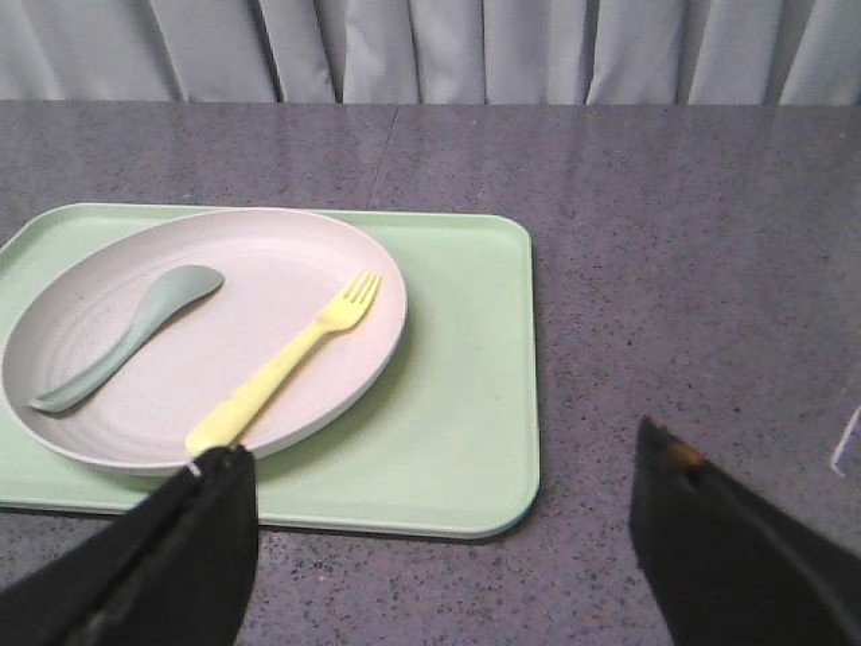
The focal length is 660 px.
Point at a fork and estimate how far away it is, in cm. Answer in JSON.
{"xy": [225, 423], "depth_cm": 35.3}
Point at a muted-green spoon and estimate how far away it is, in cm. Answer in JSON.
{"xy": [186, 283], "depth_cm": 43.1}
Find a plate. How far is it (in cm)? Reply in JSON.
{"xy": [283, 259], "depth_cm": 47.2}
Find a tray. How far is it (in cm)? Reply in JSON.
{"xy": [432, 456], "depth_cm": 33.9}
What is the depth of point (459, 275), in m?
0.459
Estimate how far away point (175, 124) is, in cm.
67.1
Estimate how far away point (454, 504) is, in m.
0.317
